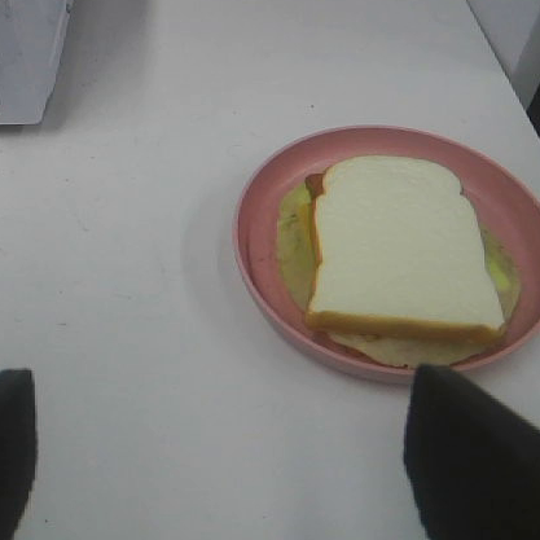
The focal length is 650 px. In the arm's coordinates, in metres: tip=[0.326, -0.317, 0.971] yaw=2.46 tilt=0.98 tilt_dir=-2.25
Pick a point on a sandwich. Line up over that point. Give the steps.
Sandwich: at (403, 253)
Where the gripper would land: below the image
Offset right in the image: about 0.113 m
Offset up in the image: about 0.172 m
Image right, in the arm's axes = (cos(yaw), sin(yaw)) = (cos(2.46), sin(2.46)) = (-0.777, 0.630)
Image up, in the arm's axes = (-sin(yaw), cos(yaw)) = (-0.630, -0.777)
Move = offset right * image right + offset up * image up = 0.113 * (-0.777, 0.630) + 0.172 * (-0.630, -0.777) = (-0.196, -0.062) m
New position = tip + move = (0.326, -0.317) + (-0.196, -0.062) = (0.130, -0.379) m
Distance to move = sqrt((-0.196)^2 + (-0.062)^2) = 0.206 m
Lined up before moving (within 0.02 m)? 0.206 >= 0.02, so no
